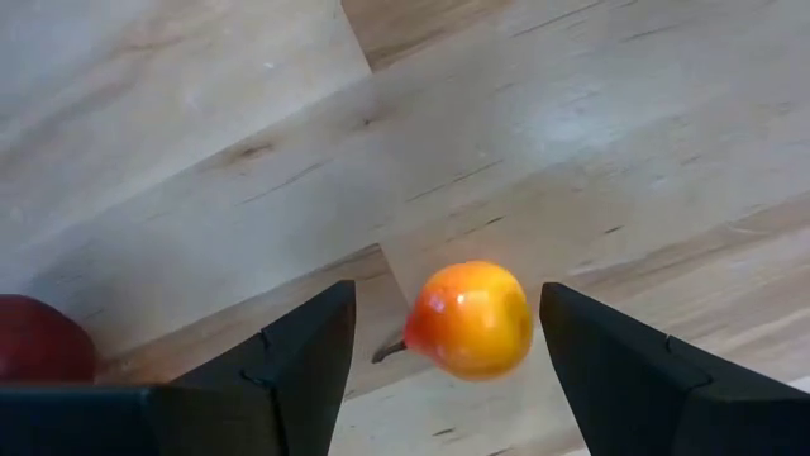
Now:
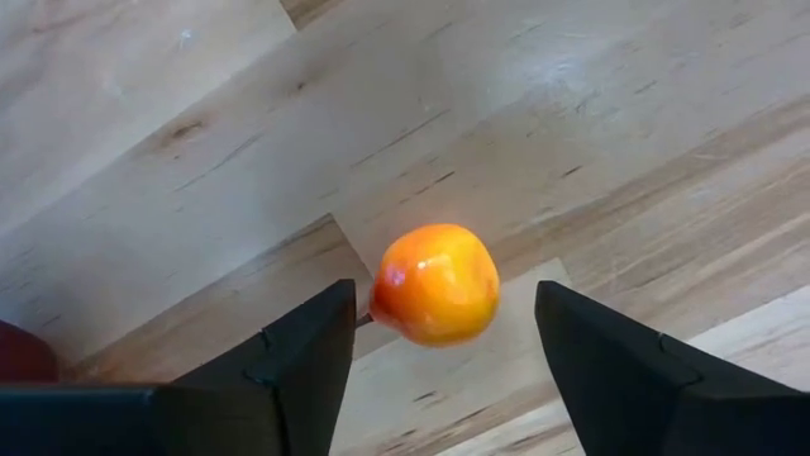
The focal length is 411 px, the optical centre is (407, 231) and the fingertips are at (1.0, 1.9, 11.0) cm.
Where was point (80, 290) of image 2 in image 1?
[127, 288]
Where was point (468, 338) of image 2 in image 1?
[496, 375]
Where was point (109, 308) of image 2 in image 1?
[150, 309]
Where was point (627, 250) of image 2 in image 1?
[659, 311]
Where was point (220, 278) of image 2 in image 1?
[263, 292]
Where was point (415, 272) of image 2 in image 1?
[452, 304]
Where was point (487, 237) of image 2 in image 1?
[526, 281]
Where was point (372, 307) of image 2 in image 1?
[407, 334]
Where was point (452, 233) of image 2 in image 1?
[492, 271]
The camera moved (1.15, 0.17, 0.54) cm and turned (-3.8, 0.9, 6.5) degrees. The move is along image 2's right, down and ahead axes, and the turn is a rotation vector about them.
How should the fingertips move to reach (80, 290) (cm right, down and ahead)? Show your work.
Same point in image 1: (127, 288)
Lens distortion: small
Without the rotation = (127, 288) rotated by (3.8, -0.9, -6.5) degrees = (127, 293)
Disparity in x = 127 − 80 = 47 px
Pixels from centre = 127 − 407 = -280 px
Depth = (focal length × move right − pixels from centre × move ahead) / disparity = (411 × 1.15 − (-280) × 0.54) / 47 = (472.65 − (-151.2)) / 47 = 623.85 / 47 = 13.3 cm
Right of the camera = (x − centre x) × depth / focal length = (80 − 407) × 13.3 / 411 = -10.6 cm
Down from the camera = (y − centre y) × depth / focal length = (290 − 231) × 13.3 / 411 = 1.9 cm
Offset = (right, down, depth) − fingertips = (-10.6, 1.9, 13.3) − (1.0, 1.9, 11.0) = (-11.6, 0.0, 2.3) cm
Between the fingers? no
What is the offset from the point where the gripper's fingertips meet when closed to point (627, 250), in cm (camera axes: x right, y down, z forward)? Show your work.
Same point in image 1: (659, 311)
Lens distortion: small
Without the rotation = (659, 311) rotated by (3.8, -0.9, -6.5) degrees = (654, 254)
Disparity in x = 654 − 627 = 27 px
Pixels from centre = 654 − 407 = 247 px
Depth = (focal length × move right − pixels from centre × move ahead) / disparity = (411 × 1.15 − 247 × 0.54) / 27 = (472.65 − 133.38) / 27 = 339.27 / 27 = 12.6 cm
Right of the camera = (x − centre x) × depth / focal length = (627 − 407) × 12.6 / 411 = 6.7 cm
Down from the camera = (y − centre y) × depth / focal length = (250 − 231) × 12.6 / 411 = 0.6 cm
Offset = (right, down, depth) − fingertips = (6.7, 0.6, 12.6) − (1.0, 1.9, 11.0) = (5.7, -1.3, 1.6) cm
Between the fingers? no
